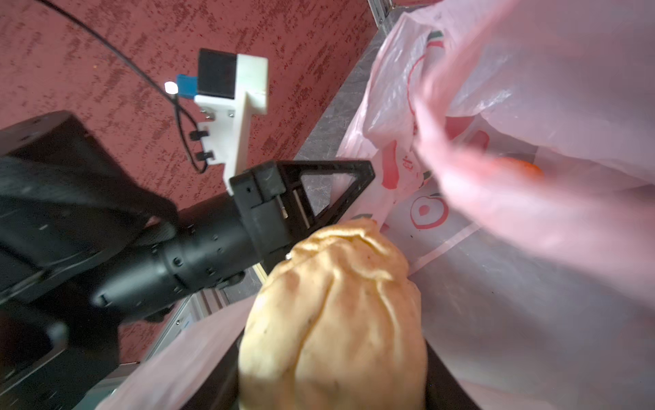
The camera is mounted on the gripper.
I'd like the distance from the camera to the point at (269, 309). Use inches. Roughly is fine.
The point at (269, 309) sits 3 in from the camera.

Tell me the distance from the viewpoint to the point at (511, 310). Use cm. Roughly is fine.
The distance from the camera to the point at (511, 310) is 25 cm.

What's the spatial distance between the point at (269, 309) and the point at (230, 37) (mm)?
Measured point to point, the point at (269, 309) and the point at (230, 37) are 474 mm apart.

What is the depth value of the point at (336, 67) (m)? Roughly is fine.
The camera sees the point at (336, 67) at a depth of 0.57 m.

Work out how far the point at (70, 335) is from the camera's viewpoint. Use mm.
From the lens, the point at (70, 335) is about 122 mm away.

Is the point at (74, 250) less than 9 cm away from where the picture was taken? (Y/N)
N.

